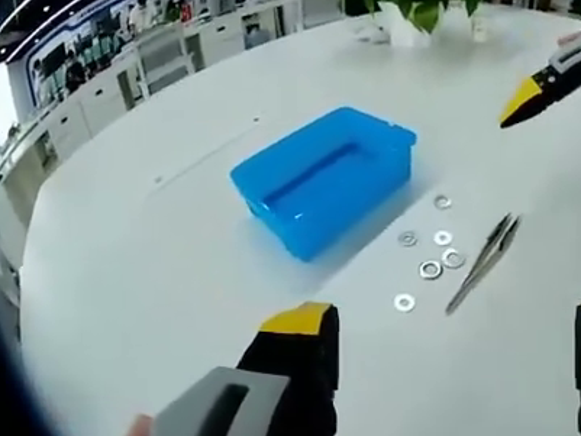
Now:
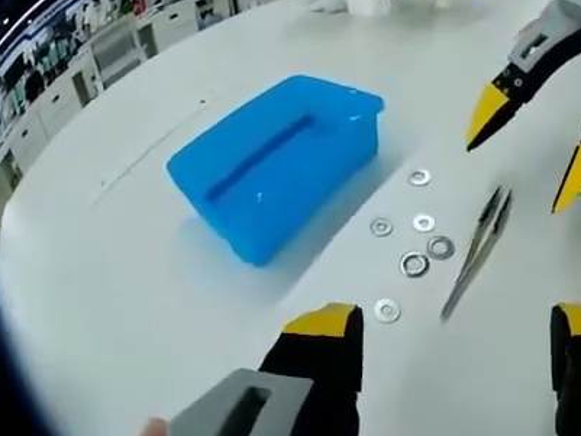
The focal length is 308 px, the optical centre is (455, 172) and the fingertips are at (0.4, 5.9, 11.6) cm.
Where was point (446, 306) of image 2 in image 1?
[452, 304]
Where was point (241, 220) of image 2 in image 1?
[293, 224]
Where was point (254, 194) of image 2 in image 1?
[304, 205]
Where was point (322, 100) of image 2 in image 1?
[365, 131]
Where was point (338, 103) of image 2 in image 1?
[378, 135]
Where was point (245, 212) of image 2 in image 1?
[297, 218]
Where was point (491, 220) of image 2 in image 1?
[498, 240]
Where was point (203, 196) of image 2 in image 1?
[260, 201]
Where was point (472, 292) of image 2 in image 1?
[475, 295]
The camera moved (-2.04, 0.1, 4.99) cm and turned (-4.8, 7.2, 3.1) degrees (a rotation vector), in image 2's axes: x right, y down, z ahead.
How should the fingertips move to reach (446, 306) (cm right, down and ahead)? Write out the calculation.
Match in image 1: (452, 304)
Lens distortion: too large to triangulate
Depth ≈ 17.8 cm
Right of the camera ≈ -0.5 cm
Down from the camera ≈ 8.3 cm
From the fingertips = (right, down, depth) - fingertips = (-0.5, 8.3, 17.8) - (0.4, 5.9, 11.6) = (-0.9, 2.4, 6.2) cm
Between the fingers? no
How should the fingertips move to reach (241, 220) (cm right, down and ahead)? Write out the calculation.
Match in image 1: (293, 224)
Lens distortion: too large to triangulate
Depth ≈ 14.7 cm
Right of the camera ≈ -12.6 cm
Down from the camera ≈ 2.8 cm
From the fingertips = (right, down, depth) - fingertips = (-12.6, 2.8, 14.7) - (0.4, 5.9, 11.6) = (-13.0, -3.1, 3.1) cm
Between the fingers? no
